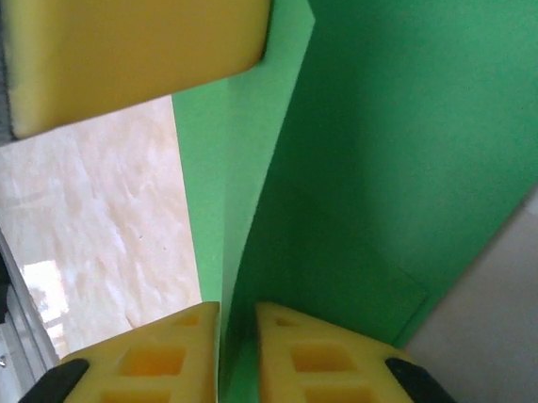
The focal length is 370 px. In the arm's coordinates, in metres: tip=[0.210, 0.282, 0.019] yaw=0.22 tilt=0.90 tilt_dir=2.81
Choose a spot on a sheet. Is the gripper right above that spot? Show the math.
Sheet: pixel (387, 139)
Spot straight below the gripper: (239, 320)
Offset right in the picture ≈ 0.035 m
Offset up in the picture ≈ 0.043 m
Picture right, in the arm's axes = (cos(yaw), sin(yaw)) = (cos(0.22), sin(0.22)) = (0.976, 0.218)
Picture up, in the arm's axes = (-sin(yaw), cos(yaw)) = (-0.218, 0.976)
Move = offset right · picture right + offset up · picture up = 0.035 · (0.976, 0.218) + 0.043 · (-0.218, 0.976) = (0.025, 0.050) m
New position = tip + move = (0.210, 0.282) + (0.025, 0.050) = (0.235, 0.332) m
Length of the move = √(0.025² + 0.050²) = 0.056 m
Lined up (within 0.02 m)? 0.056 ≥ 0.02, so no
